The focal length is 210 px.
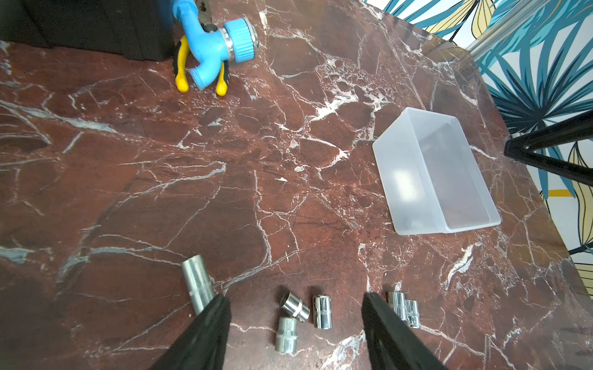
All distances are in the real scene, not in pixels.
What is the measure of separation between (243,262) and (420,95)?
1.471 ft

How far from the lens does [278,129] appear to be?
0.854ft

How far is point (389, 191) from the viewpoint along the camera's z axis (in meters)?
0.286

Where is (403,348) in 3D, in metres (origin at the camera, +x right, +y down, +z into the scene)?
(0.032, 0.046, 0.062)

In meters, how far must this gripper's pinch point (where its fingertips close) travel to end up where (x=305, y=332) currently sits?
0.129

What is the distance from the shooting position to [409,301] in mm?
234

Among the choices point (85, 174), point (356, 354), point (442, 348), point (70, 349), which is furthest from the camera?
point (442, 348)

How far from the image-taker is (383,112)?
356 mm

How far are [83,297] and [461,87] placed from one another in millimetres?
739

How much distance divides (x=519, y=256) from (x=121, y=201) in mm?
593

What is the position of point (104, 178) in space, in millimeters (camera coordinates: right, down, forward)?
(-161, -4, 175)

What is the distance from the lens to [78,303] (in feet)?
0.477

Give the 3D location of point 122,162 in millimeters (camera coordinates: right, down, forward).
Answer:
(-154, -18, 184)

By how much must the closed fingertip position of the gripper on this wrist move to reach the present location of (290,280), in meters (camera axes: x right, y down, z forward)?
(-0.005, 0.039, 0.111)

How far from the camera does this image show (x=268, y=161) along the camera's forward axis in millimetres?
240

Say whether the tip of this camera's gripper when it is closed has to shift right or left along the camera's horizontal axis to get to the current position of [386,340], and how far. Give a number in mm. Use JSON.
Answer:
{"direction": "right", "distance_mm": 31}

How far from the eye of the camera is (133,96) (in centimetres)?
20.5

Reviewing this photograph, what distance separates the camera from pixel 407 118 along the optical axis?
252 millimetres

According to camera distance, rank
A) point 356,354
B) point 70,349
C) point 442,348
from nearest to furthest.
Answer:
point 70,349
point 356,354
point 442,348

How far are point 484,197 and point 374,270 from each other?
0.171 meters

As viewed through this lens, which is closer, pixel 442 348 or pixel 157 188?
pixel 157 188

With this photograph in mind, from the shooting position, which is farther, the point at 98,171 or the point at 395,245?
the point at 395,245

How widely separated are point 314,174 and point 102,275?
212 millimetres

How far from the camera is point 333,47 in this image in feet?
1.186

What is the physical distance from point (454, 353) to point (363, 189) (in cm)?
21.4

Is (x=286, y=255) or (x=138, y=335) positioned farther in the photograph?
(x=286, y=255)

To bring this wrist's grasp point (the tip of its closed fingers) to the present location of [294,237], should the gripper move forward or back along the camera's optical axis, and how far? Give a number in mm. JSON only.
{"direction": "forward", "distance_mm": 127}
